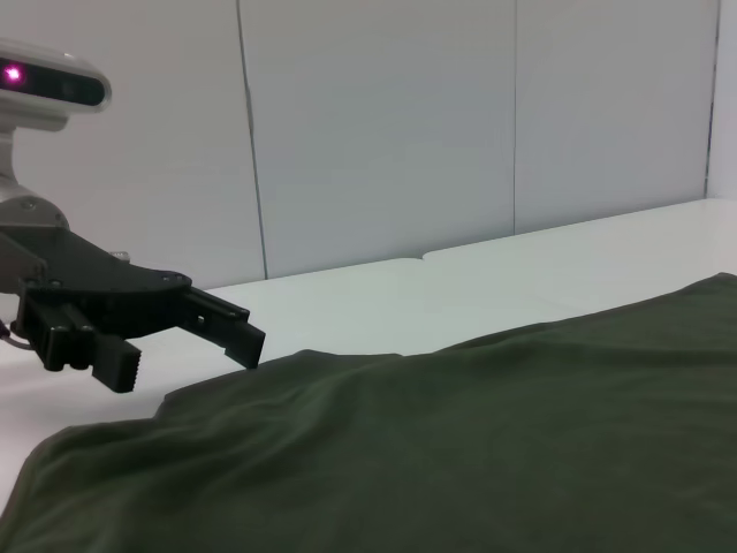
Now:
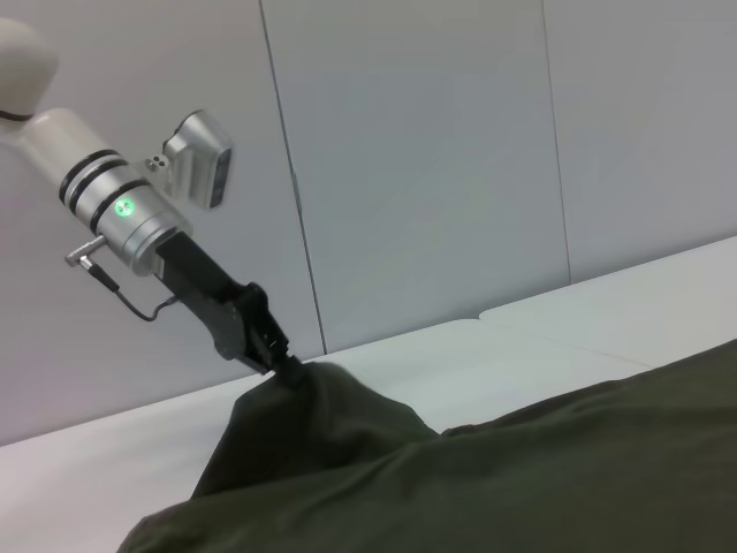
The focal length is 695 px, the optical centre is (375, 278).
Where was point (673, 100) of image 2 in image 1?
[633, 62]
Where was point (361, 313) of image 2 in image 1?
[305, 242]
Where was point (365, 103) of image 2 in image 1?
[329, 24]
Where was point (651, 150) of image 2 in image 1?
[606, 109]
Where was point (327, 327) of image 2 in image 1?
[270, 253]
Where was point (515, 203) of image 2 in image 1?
[469, 147]
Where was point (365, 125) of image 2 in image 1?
[327, 47]
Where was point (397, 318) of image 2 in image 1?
[342, 251]
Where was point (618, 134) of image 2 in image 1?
[577, 89]
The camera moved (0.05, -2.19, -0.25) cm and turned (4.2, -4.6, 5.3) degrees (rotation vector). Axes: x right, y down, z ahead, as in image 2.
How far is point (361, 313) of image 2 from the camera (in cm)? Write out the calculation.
Same point in image 1: (305, 242)
Lens distortion: small
With the camera's turn undone = (305, 242) rotated by (-4.2, 4.6, -5.3) degrees = (360, 297)
Parallax in y = 297 - 313 = -16 px
Pixels from centre = 297 - 278 = 19 px
Depth = (focal length * move down - pixels from centre * move ahead) / parallax = (695 * (-2.19) - 19 * (-0.25)) / (-16) = (-1522.05 - (-4.75)) / (-16) = -1517.3 / (-16) = 94.8 cm
